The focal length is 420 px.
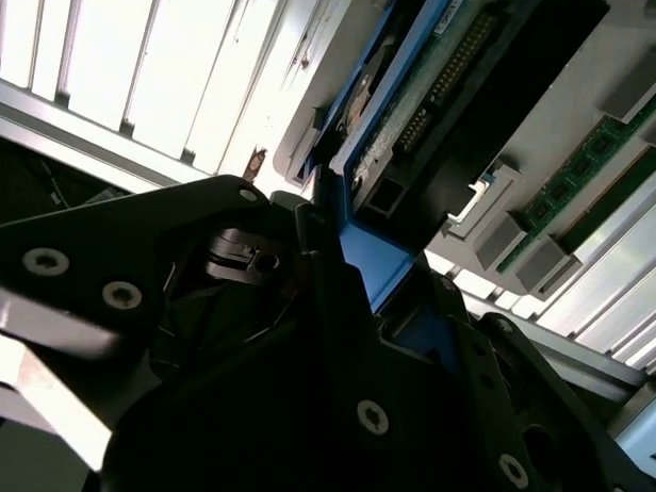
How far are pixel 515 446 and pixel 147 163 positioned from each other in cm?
26.2

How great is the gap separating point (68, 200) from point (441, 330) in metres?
1.359

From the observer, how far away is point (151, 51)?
235 millimetres

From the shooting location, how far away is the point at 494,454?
70mm

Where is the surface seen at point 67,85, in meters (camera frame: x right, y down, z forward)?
(-0.155, -0.096, 0.246)

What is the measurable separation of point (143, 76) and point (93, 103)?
1.49 inches

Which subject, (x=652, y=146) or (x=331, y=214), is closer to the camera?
(x=331, y=214)

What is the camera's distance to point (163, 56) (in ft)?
0.776

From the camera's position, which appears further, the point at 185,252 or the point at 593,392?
the point at 593,392

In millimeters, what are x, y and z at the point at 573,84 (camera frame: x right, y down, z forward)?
(135, -89, 231)

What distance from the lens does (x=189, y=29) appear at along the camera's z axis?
22.9cm

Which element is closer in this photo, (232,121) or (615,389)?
(232,121)

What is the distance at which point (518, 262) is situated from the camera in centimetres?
28.2

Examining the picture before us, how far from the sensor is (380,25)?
8.27 inches

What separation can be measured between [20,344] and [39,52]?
24.7 cm

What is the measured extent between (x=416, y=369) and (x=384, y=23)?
0.585ft

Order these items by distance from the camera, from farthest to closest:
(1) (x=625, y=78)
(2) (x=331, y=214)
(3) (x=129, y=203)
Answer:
1. (1) (x=625, y=78)
2. (2) (x=331, y=214)
3. (3) (x=129, y=203)

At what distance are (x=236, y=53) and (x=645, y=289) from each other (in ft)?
1.065

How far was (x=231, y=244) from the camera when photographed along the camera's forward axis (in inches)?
4.13

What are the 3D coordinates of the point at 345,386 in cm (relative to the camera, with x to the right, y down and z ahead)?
(0.3, 2.2, 6.8)

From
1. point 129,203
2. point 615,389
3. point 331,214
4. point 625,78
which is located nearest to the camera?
point 129,203

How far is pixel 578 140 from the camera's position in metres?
0.246

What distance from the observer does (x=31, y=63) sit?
0.786 ft
